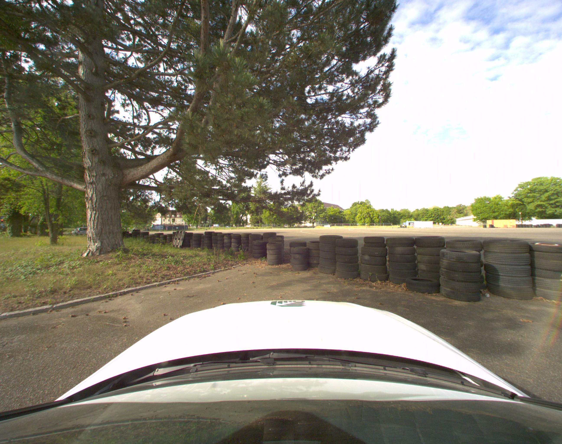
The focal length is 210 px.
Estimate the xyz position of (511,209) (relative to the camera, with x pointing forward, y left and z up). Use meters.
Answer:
(78.32, -84.26, 4.23)

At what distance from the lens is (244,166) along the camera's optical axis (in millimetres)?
3892

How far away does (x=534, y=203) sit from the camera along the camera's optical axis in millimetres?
70665

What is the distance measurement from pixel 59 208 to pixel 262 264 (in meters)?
15.5

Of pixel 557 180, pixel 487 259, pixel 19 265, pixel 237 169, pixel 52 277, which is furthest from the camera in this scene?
pixel 557 180

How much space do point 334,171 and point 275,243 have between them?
402 cm

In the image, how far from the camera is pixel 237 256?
9.70m

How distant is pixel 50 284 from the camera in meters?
4.32

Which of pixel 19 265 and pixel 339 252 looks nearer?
pixel 339 252

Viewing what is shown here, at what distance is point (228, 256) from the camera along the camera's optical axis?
930 centimetres

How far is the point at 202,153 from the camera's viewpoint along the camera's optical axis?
2993 mm

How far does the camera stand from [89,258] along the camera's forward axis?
682cm

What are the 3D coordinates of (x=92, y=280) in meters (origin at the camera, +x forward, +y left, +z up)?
(4.99, 4.56, -1.41)

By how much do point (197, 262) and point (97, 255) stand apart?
3.24 meters

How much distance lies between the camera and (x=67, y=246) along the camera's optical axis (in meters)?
14.0

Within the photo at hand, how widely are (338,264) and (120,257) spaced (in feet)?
23.3

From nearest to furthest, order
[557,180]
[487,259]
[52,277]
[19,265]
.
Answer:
[487,259]
[52,277]
[19,265]
[557,180]

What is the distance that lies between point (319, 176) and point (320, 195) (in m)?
1.07

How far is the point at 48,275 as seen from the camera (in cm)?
534

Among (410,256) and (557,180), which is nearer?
(410,256)

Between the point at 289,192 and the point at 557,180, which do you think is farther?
the point at 557,180

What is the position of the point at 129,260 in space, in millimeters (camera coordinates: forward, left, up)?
(7044, 5208, -1296)

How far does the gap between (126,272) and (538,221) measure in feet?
318
